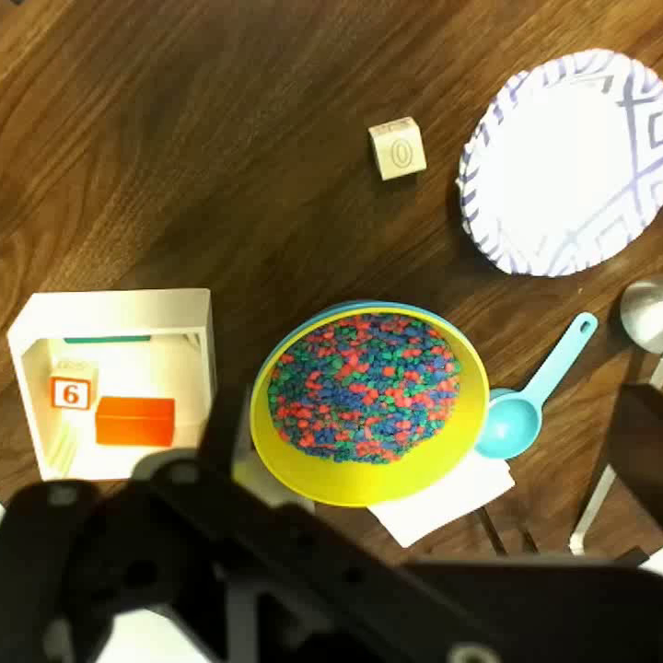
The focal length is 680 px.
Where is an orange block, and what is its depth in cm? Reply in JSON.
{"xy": [133, 422], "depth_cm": 53.4}
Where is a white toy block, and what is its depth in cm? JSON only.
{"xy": [398, 149], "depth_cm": 44.5}
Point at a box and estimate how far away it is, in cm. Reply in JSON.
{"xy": [113, 311], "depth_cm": 48.4}
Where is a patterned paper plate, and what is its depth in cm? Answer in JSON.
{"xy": [564, 175], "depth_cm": 47.3}
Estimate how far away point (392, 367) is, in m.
0.501
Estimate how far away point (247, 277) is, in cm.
51.3
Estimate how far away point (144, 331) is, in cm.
45.9
